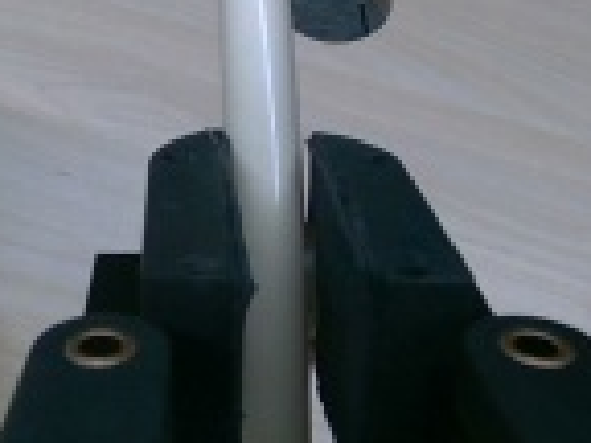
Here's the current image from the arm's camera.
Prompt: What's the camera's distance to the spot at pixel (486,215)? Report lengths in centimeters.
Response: about 34 centimeters

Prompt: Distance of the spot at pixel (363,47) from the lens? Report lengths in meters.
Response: about 0.37 meters

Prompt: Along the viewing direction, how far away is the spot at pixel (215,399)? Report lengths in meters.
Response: about 0.08 meters

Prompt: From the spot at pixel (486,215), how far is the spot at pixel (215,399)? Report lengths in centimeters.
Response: about 27 centimeters

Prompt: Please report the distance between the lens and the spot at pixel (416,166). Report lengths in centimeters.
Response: about 35 centimeters

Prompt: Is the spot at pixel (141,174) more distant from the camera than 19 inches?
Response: no

